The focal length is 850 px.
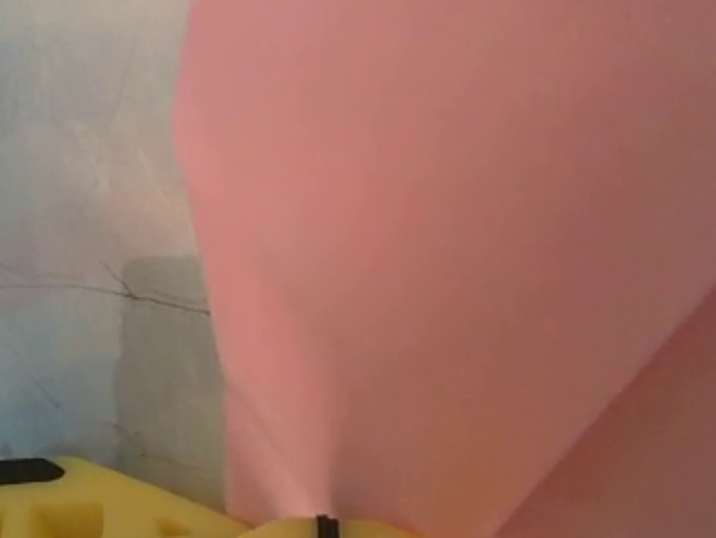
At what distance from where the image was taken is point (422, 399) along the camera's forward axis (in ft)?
0.299

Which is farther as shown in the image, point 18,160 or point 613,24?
point 18,160

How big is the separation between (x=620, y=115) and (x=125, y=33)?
0.212 ft

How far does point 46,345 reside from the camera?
0.480 ft

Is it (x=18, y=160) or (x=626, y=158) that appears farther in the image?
(x=18, y=160)

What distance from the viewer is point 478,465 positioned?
9.0cm

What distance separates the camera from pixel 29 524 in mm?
116

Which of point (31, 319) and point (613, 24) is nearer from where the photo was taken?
point (613, 24)

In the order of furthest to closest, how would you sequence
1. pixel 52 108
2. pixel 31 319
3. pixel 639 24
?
pixel 31 319
pixel 52 108
pixel 639 24

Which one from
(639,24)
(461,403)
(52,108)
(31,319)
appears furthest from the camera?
(31,319)

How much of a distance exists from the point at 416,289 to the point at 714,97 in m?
0.034

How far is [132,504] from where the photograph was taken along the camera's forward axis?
0.119 metres

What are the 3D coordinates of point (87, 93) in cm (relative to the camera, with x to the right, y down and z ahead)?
(-3.8, -2.4, 11.5)

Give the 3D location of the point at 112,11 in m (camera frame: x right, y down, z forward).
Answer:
(-0.031, -0.033, 0.106)

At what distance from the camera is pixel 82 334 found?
137 millimetres

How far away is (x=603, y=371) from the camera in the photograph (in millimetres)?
78

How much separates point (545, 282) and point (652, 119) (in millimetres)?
18

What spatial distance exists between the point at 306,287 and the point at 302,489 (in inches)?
1.05

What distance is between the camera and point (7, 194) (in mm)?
138

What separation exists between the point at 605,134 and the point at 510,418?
1.20 inches

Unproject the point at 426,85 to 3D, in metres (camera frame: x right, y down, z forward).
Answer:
(0.006, -0.017, 0.079)

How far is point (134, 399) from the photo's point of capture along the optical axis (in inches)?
5.25

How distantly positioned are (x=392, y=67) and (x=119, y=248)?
0.193ft
